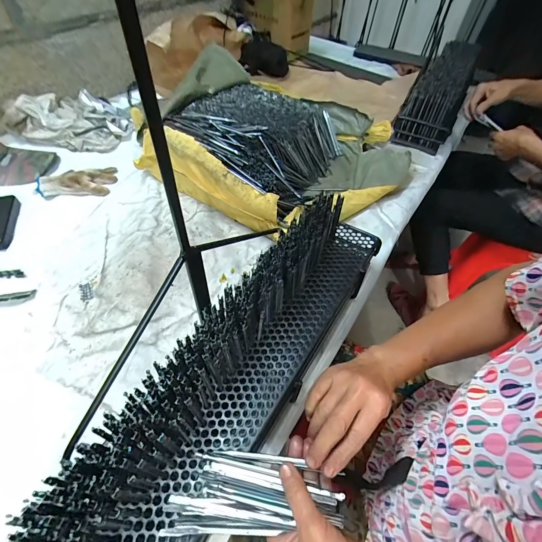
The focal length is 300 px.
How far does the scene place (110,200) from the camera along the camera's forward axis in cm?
70.9

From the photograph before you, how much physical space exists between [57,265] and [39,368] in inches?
8.70

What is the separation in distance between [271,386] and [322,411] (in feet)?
0.30

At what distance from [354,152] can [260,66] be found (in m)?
0.79

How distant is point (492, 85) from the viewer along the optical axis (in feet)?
2.61

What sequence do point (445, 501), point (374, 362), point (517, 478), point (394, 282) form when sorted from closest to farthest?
1. point (517, 478)
2. point (445, 501)
3. point (374, 362)
4. point (394, 282)

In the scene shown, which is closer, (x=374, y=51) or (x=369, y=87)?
(x=369, y=87)

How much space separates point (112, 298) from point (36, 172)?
0.47 meters

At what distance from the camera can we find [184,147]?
0.62 meters

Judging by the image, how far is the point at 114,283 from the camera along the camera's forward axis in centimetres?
54.6

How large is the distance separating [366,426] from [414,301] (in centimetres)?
106.0

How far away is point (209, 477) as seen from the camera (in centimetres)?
29.9

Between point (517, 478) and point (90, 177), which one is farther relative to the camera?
point (90, 177)

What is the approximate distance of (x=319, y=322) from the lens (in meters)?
0.42

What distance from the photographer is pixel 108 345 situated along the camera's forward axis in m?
0.47

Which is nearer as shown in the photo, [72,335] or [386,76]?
[72,335]

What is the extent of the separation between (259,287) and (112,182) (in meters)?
0.61

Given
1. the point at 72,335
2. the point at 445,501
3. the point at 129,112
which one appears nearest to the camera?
the point at 445,501

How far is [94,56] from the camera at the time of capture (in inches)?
36.33

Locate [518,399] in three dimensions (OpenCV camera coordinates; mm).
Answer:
(203, 105, 243)

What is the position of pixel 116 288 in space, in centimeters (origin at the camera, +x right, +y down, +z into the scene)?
(-28.2, 3.1, 53.9)

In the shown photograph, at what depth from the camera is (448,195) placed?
908 mm

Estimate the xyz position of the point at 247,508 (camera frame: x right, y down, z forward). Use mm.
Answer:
(-22, 220, 274)
